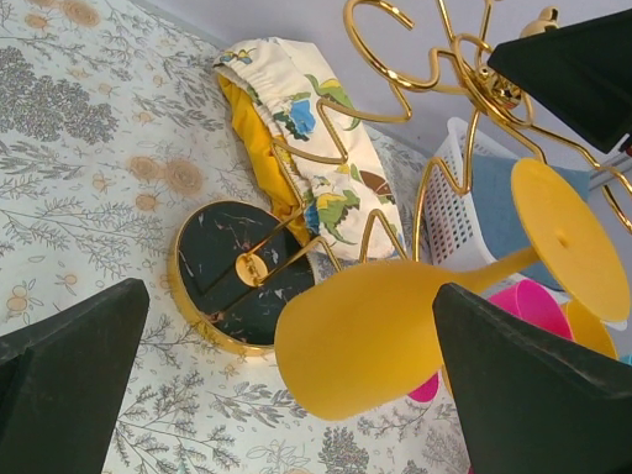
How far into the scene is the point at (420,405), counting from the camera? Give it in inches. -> 21.1 in
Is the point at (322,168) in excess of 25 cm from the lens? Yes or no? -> yes
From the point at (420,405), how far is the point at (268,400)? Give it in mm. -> 198 mm
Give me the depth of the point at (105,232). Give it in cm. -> 40.3 cm
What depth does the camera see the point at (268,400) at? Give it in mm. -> 424 mm
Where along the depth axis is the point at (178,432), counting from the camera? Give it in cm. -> 36.3 cm
